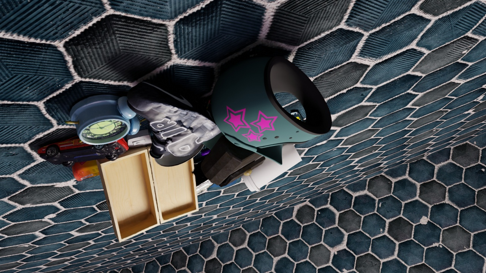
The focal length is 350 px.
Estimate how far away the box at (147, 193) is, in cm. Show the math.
Edges: (105, 200), (194, 176)
Physical size across the line of sight ≈ 25.7 cm
Apparent size = √((194 − 105)² + (200 − 176)²) = 92 px
Depth = focal length × physical size ÷ apparent size = 350 × 25.7 ÷ 92 = 97.8 cm
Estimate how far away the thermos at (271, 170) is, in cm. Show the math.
Edges: (245, 185), (296, 149)
Physical size across the line of sight ≈ 23.2 cm
Apparent size = √((296 − 245)² + (185 − 149)²) = 62 px
Depth = focal length × physical size ÷ apparent size = 350 × 23.2 ÷ 62 = 131.0 cm
